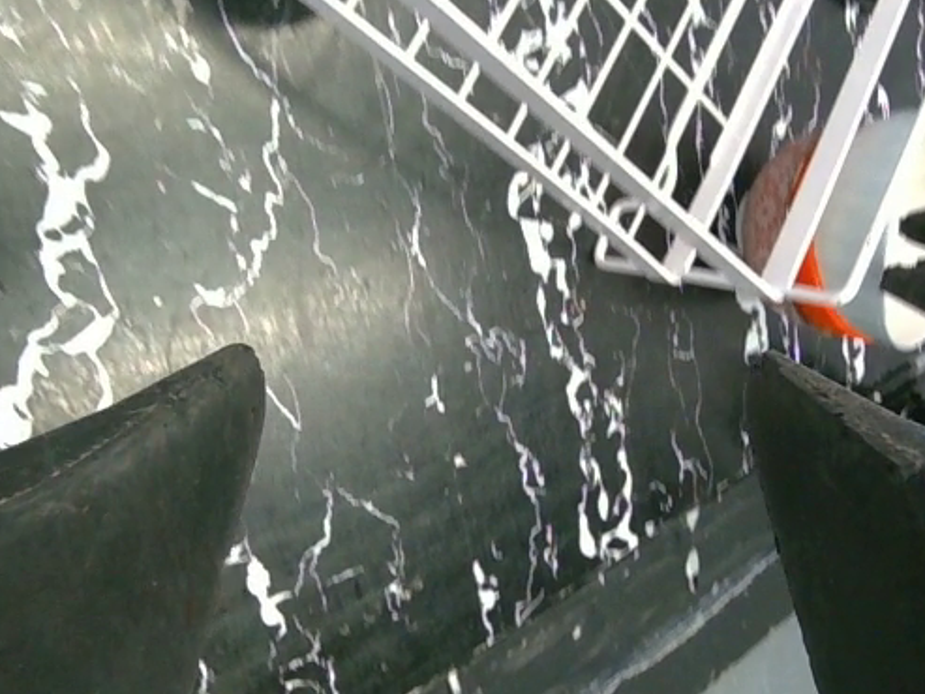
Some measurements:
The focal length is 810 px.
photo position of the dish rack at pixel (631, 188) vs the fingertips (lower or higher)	Higher.
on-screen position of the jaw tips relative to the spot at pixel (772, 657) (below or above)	Above.
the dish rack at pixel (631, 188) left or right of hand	Right.
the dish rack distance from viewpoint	10.7 inches.
